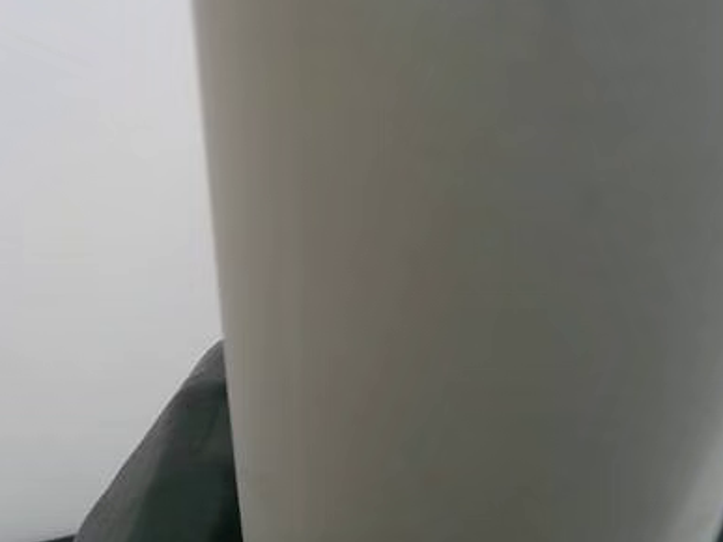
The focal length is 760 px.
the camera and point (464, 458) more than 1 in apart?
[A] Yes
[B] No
A
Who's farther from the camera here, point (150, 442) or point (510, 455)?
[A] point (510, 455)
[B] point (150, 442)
B
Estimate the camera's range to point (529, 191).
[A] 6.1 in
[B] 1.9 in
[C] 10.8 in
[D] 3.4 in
B
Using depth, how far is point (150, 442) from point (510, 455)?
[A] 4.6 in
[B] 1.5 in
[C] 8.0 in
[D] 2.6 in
B
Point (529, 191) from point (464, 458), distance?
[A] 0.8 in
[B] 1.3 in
A
